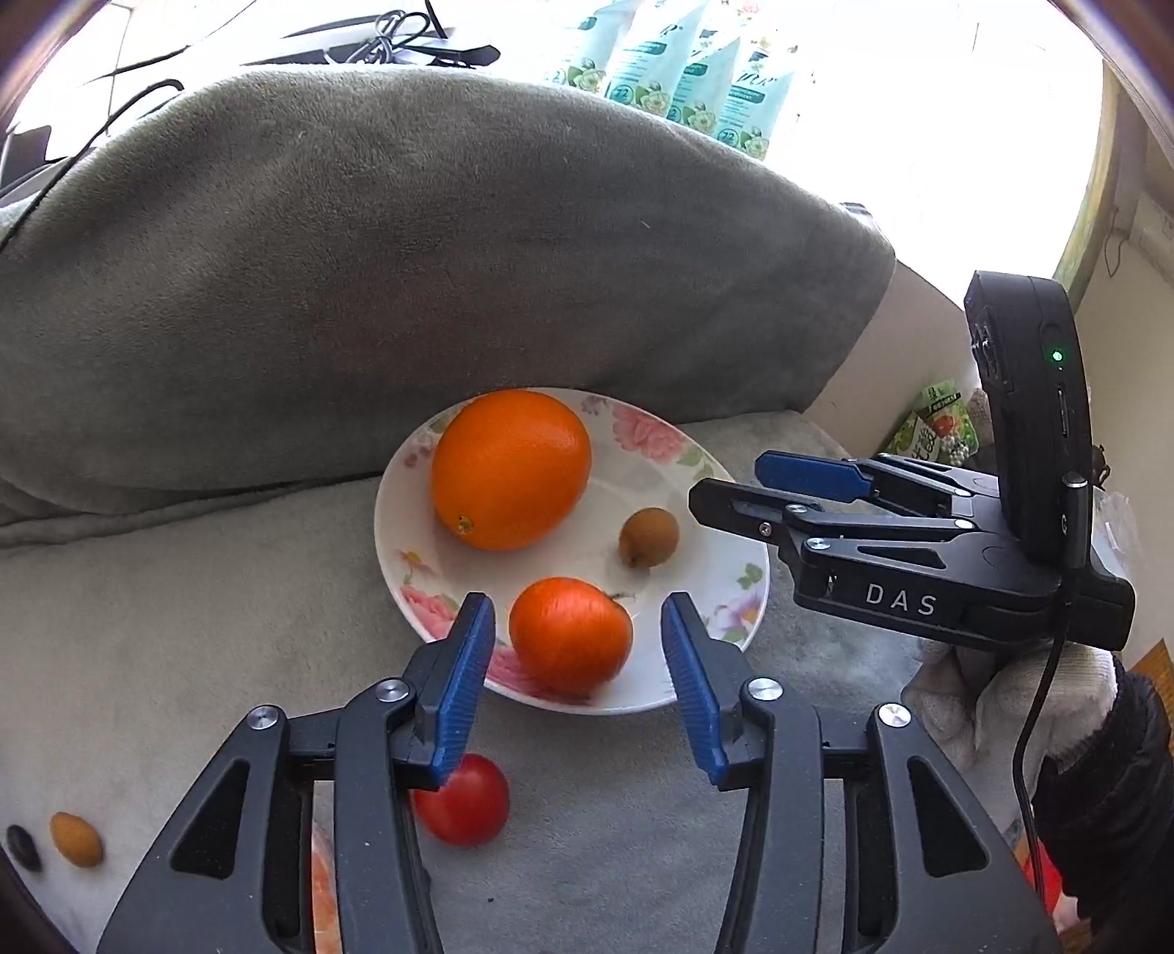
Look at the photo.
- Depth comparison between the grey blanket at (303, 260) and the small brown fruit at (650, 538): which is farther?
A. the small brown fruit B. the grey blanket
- A
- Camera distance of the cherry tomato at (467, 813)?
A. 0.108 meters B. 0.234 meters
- A
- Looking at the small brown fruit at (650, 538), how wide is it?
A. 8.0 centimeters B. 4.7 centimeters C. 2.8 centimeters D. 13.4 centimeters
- C
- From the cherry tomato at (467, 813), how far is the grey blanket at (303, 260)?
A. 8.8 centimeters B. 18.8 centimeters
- B
